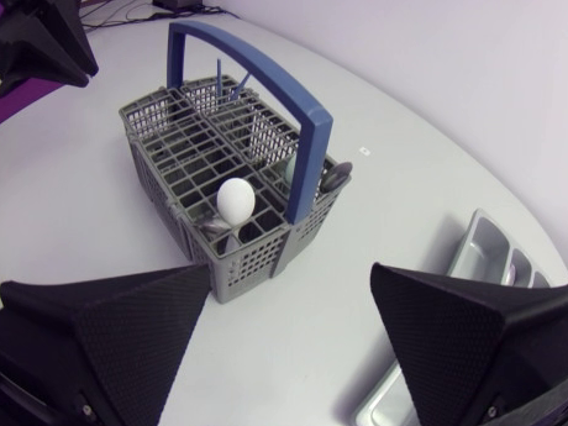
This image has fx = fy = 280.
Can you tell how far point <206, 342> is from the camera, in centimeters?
25.8 centimeters
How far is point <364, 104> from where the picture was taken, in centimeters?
57.7 centimeters
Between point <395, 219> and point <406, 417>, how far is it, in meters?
0.280 meters
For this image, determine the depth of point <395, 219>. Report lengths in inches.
15.6 inches
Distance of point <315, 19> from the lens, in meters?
0.644 meters
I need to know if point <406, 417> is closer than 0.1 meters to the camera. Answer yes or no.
No
